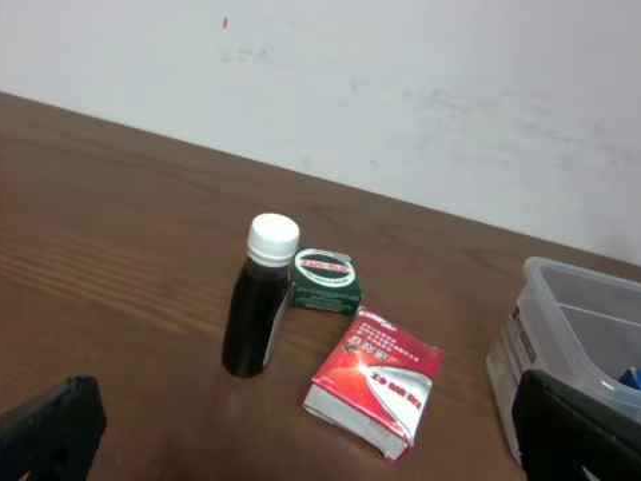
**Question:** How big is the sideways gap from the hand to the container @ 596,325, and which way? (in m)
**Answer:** Right: 0.224 m.

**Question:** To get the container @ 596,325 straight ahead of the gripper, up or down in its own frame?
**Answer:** Down.

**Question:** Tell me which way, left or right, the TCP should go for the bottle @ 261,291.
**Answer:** Left.

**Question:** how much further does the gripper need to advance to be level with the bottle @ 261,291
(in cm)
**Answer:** About 15.3 cm.

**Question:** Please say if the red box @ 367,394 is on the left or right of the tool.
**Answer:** Right.

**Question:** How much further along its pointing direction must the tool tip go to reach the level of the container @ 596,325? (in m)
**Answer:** About 0.192 m.

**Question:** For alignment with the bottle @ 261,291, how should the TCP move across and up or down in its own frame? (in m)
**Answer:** Left: 0.023 m / down: 0.071 m.

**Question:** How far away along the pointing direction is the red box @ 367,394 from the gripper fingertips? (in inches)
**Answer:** About 5.1 in.

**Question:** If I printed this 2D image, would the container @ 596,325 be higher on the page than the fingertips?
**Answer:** Yes.

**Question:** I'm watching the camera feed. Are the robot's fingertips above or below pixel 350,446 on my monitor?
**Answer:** Above.

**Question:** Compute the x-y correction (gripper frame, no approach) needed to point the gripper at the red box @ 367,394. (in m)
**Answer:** Right: 0.043 m / down: 0.131 m.

